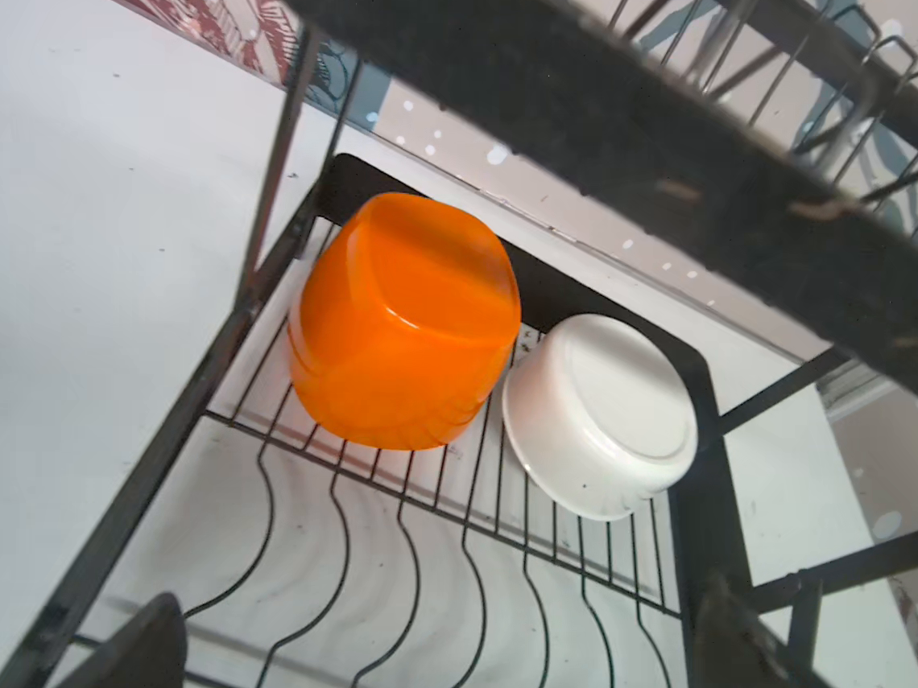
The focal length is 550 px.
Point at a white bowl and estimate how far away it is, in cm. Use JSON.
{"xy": [595, 398], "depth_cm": 28.8}
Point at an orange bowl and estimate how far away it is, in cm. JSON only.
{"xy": [407, 314], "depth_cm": 23.1}
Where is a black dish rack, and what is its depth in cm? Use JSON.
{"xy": [901, 281], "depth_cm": 7.4}
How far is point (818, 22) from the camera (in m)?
0.225
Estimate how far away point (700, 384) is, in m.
0.363
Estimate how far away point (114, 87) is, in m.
0.370
